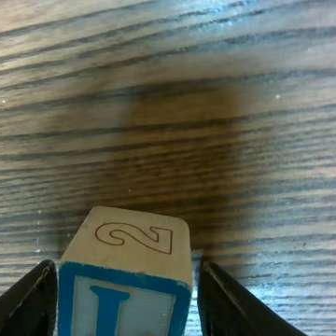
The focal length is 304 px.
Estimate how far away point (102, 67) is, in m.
0.084
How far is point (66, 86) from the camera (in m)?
0.087
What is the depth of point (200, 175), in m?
0.088
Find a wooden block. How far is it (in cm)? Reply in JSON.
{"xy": [127, 245], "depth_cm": 7.7}
